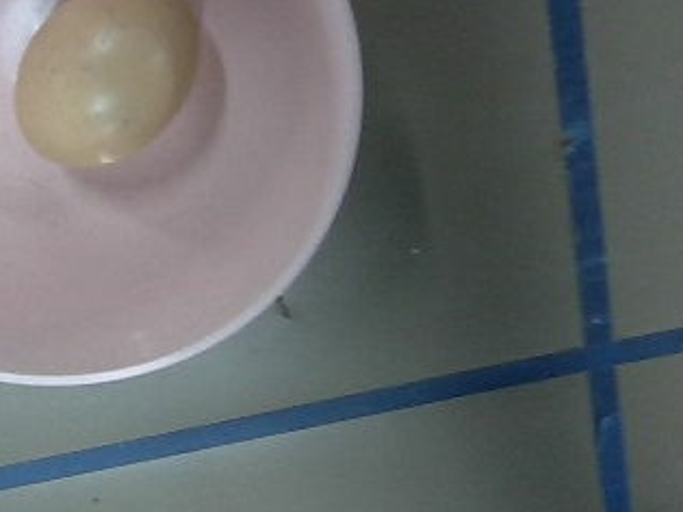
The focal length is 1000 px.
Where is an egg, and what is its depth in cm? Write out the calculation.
Pixel: (107, 70)
Edge pixels: (44, 25), (169, 118)
Span in pixels = √((169 − 44)² + (118 − 25)²) = 156 px
Physical span ≈ 4.0 cm
Depth = focal length × physical span ÷ span in pixels = 1000 × 4.0 ÷ 156 = 25.6 cm
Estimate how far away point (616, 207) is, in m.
0.314
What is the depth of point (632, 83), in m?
0.299
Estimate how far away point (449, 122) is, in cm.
30.2
